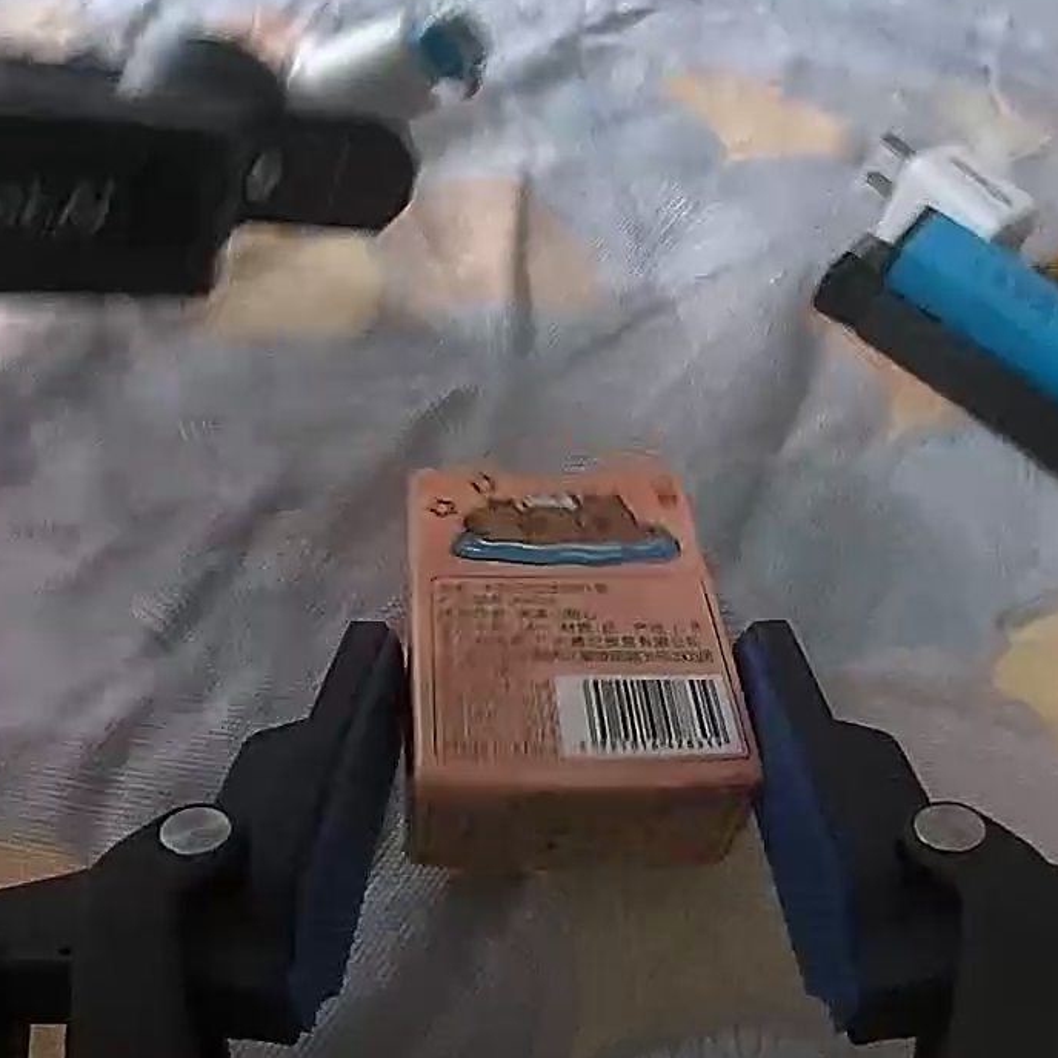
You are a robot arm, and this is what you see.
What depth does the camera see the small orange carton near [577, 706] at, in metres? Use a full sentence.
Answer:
The small orange carton near [577, 706] sits 0.104 m from the camera.
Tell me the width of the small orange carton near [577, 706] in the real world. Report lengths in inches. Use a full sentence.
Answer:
The small orange carton near [577, 706] measures 1.5 in across.
